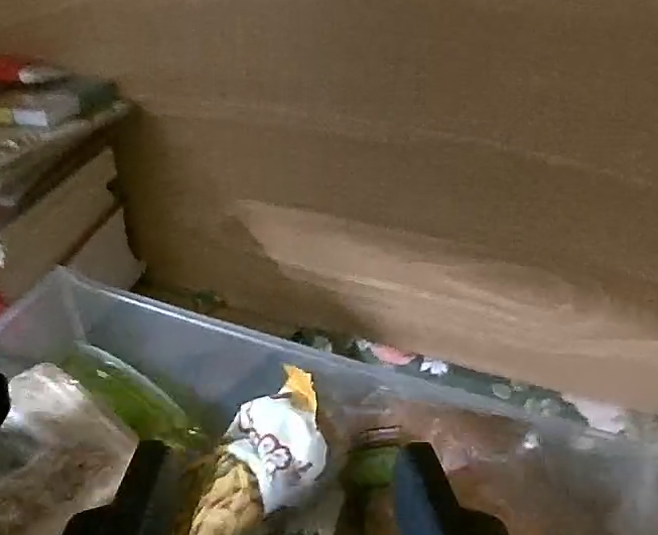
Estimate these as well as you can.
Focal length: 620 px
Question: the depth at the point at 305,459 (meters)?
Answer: The point at 305,459 sits about 0.174 m away.

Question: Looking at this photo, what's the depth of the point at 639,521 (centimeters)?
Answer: The point at 639,521 sits about 16.6 cm away.

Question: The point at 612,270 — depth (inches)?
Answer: 10.3 in.

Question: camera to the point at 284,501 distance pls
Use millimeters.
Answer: About 173 mm.

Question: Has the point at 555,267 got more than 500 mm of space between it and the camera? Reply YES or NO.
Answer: NO

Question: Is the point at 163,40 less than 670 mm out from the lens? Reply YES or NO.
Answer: YES

